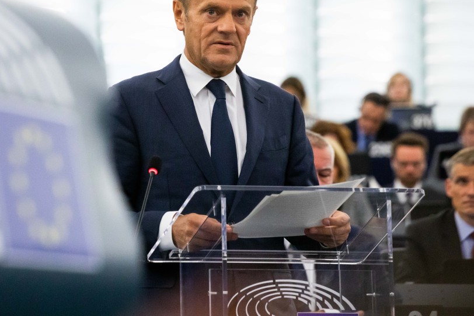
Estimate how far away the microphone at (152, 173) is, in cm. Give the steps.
Opposite edges: (153, 156), (138, 234)
Real size across the line of sight ≈ 15.7 cm
Size in the image = √((153 − 138)² + (234 − 156)²) = 79 px
Focal length ≈ 1650 px
Distance from the camera = focal length × real size / size in the image = 1650 × 15.7 / 79 = 327.9 cm
